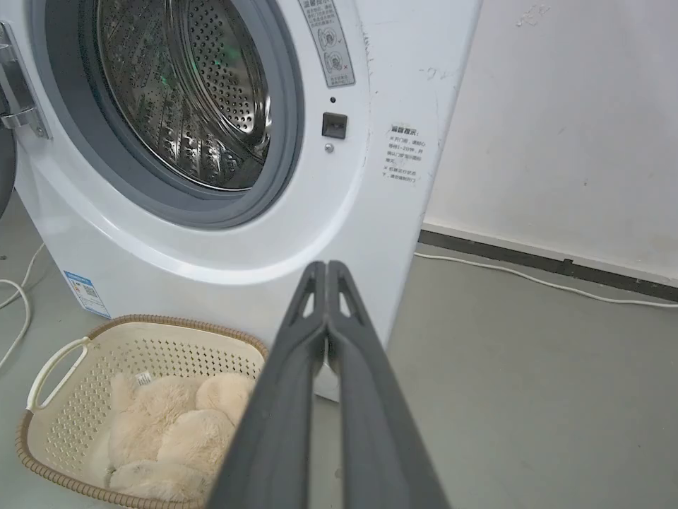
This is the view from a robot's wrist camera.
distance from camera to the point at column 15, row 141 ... 42.1 centimeters
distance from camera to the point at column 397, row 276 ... 37.6 centimeters
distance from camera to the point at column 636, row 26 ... 59.0 centimeters
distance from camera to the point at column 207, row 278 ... 48.6 centimeters
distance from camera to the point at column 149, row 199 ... 45.2 centimeters
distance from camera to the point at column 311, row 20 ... 27.1 centimeters
